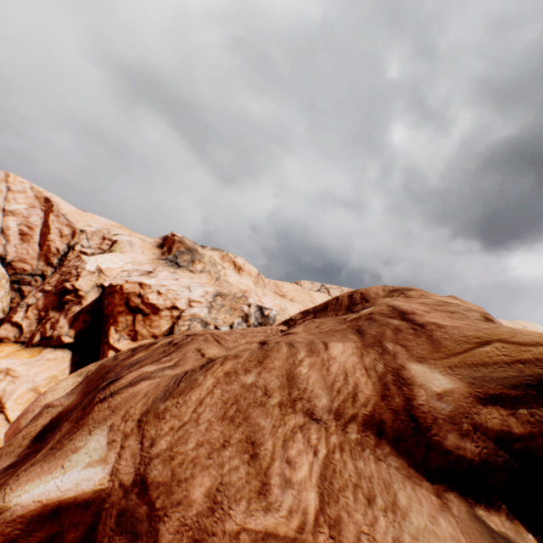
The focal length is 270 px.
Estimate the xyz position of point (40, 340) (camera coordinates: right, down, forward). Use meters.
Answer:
(-20.06, 6.00, 23.56)

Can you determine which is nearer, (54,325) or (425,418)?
(425,418)

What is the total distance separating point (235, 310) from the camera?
1028 inches

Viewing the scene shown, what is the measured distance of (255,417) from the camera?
4738 millimetres

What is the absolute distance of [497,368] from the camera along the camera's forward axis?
518 centimetres

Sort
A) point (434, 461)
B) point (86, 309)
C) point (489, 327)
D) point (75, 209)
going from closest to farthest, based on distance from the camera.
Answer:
point (434, 461) < point (489, 327) < point (86, 309) < point (75, 209)

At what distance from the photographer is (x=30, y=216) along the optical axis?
111 ft

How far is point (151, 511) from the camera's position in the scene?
370 centimetres

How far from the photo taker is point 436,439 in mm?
4391

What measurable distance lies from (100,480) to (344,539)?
11.7ft

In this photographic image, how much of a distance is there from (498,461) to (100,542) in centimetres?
590

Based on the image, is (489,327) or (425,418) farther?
(489,327)

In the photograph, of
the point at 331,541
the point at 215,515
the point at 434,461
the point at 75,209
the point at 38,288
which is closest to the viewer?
the point at 331,541

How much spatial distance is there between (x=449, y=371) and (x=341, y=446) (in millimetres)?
2637

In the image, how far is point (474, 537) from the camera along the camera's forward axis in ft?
11.8

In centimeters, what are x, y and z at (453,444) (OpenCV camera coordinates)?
(288, 273, 429)

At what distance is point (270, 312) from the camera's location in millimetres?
27109

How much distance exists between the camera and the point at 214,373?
18.5 ft

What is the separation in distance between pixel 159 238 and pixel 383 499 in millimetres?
43057

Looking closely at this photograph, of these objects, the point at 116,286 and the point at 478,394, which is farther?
the point at 116,286

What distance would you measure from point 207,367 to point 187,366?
4.29 feet

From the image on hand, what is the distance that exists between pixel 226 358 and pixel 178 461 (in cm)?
225

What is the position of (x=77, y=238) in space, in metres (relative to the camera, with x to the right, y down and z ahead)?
(-23.90, -4.03, 33.47)
